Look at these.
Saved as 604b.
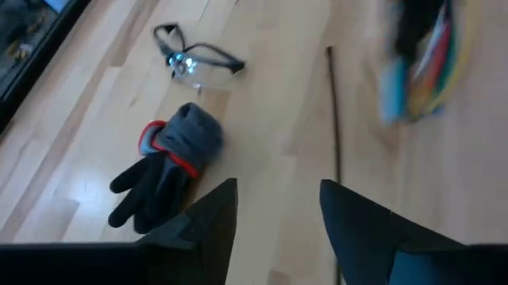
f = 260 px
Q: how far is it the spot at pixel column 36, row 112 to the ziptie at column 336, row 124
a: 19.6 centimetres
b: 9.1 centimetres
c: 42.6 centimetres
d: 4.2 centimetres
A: c
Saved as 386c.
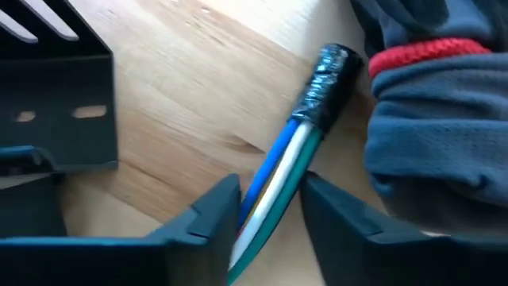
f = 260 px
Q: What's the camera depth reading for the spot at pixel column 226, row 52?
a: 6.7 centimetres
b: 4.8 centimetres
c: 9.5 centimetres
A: c
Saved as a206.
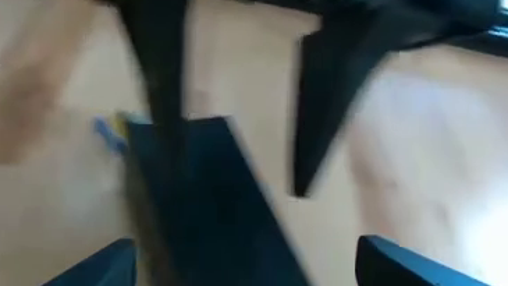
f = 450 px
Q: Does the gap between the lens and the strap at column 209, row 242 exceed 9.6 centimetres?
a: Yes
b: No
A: a
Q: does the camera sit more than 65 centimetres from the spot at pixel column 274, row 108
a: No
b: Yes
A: a
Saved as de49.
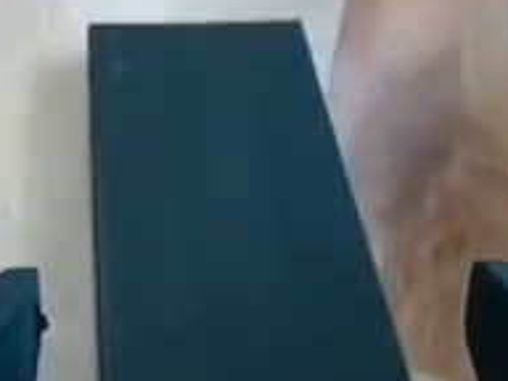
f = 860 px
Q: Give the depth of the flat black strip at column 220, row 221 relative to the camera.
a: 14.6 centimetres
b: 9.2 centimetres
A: a
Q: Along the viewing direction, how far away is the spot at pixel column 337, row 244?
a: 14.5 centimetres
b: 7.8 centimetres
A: a
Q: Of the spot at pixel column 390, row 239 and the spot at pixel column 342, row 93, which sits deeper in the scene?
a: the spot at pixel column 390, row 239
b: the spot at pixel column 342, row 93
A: b
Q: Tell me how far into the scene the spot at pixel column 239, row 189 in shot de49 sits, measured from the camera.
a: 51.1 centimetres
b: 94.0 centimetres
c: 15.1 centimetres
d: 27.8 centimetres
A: c
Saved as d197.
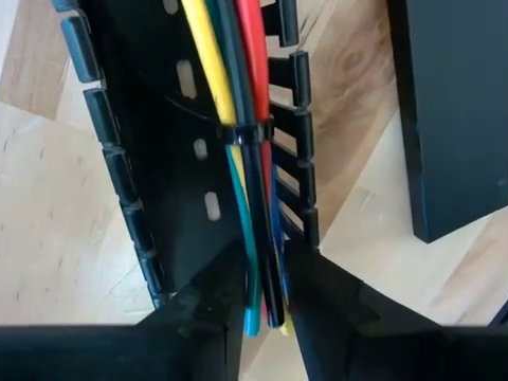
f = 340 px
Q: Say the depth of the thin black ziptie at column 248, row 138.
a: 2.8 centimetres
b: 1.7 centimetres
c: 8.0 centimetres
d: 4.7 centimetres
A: c
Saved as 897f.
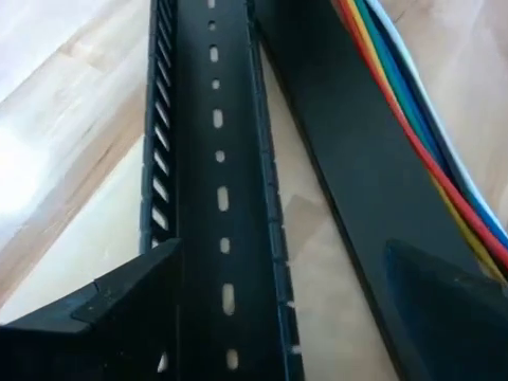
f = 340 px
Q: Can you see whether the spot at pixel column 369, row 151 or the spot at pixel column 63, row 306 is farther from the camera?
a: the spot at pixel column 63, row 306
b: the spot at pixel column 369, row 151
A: b
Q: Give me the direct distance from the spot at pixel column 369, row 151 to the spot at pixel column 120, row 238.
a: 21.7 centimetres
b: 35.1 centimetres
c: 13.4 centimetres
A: c
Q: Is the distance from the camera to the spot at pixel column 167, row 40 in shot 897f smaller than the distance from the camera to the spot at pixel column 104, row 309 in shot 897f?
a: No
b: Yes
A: a
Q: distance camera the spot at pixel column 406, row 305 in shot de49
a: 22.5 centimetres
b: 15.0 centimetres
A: b
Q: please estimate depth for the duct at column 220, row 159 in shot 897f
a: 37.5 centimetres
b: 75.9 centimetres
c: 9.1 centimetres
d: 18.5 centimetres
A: d
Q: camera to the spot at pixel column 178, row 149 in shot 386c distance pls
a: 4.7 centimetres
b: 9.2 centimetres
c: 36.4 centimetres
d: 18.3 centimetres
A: b
